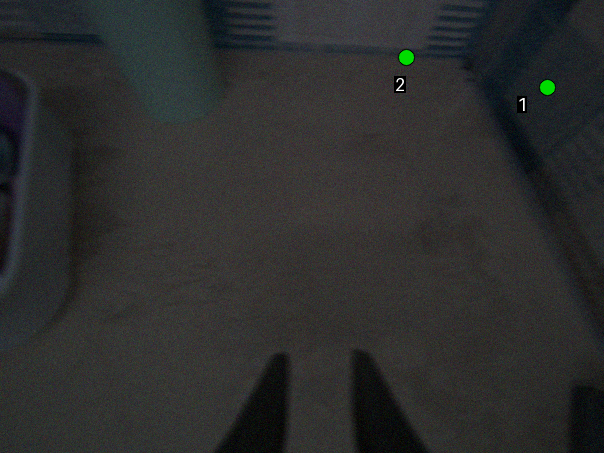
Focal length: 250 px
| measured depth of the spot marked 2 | 42 centimeters |
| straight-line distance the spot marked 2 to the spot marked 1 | 21 centimeters |
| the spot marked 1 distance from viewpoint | 31 centimeters |
